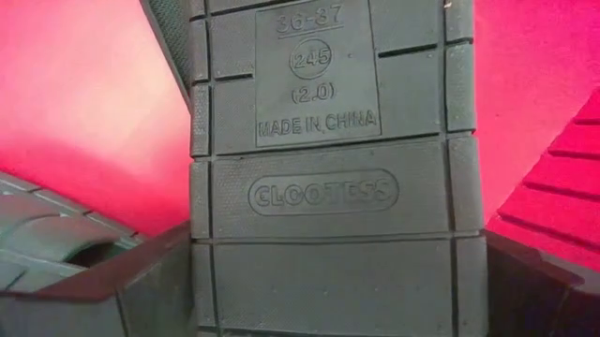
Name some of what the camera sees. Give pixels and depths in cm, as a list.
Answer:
- black slide (327,140): 8.2 cm

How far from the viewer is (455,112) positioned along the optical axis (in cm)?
7.5

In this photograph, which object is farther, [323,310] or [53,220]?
[53,220]

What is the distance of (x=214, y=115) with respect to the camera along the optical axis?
9.0 cm

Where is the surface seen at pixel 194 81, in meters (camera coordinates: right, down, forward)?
(-0.031, -0.027, 0.091)

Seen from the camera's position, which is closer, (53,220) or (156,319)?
(156,319)

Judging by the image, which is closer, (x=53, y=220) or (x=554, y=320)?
(x=554, y=320)

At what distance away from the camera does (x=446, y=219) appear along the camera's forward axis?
0.075 meters

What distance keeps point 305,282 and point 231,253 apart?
22 mm

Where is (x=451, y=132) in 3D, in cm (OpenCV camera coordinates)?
(3.8, -0.9, 7.5)

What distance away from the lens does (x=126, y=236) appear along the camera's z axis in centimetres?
16.3

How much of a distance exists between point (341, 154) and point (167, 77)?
5.20 inches

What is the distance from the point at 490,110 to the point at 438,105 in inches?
7.39

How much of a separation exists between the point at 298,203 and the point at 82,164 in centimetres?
14.4

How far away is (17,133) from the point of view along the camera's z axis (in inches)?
6.12

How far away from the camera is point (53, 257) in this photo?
12.0cm

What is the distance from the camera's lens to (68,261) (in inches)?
5.06

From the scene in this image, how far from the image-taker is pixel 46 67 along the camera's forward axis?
0.155m
